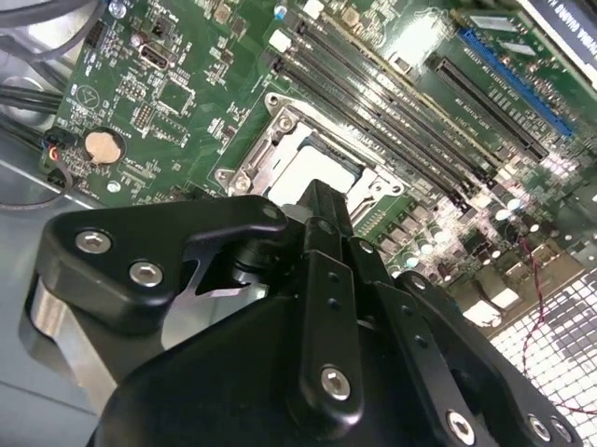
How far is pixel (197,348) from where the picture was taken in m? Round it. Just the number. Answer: 0.07
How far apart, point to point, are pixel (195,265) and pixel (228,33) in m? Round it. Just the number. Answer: 0.15
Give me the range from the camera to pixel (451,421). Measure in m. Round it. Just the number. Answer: 0.06
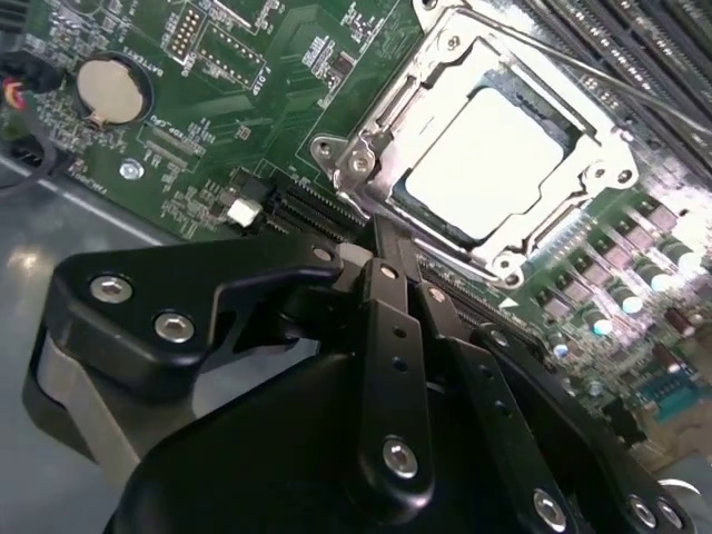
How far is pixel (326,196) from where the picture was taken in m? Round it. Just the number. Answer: 0.17
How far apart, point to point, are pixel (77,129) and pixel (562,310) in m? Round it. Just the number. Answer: 0.20
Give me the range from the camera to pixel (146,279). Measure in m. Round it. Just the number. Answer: 0.08
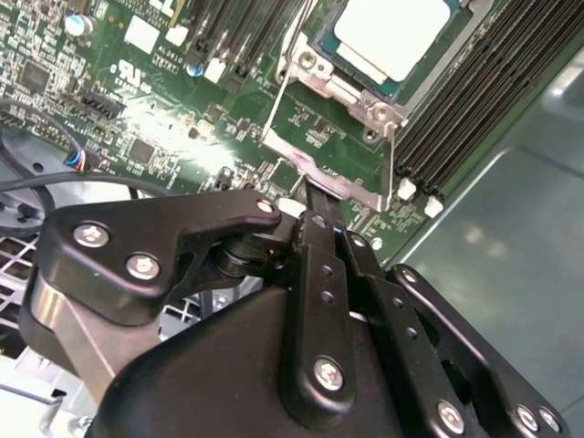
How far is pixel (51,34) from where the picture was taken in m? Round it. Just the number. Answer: 0.17
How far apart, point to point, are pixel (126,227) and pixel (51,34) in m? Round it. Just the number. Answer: 0.15
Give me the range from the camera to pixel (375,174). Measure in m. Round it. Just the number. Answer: 0.21
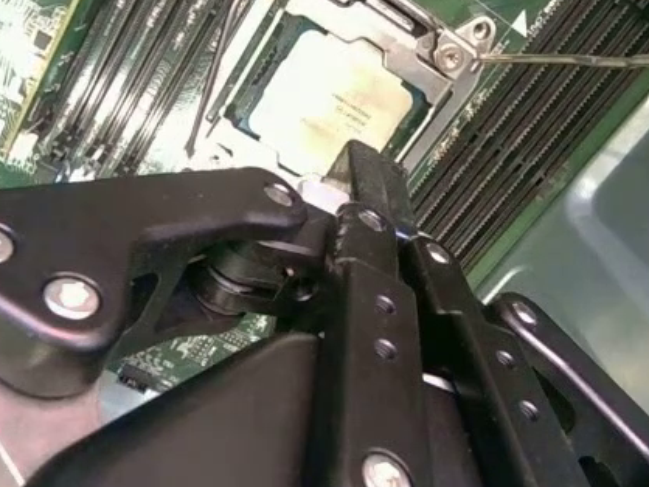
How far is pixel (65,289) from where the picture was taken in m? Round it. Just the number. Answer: 0.07
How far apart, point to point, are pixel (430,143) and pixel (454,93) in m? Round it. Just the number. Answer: 0.02
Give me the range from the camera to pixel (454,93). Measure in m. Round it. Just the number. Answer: 0.21
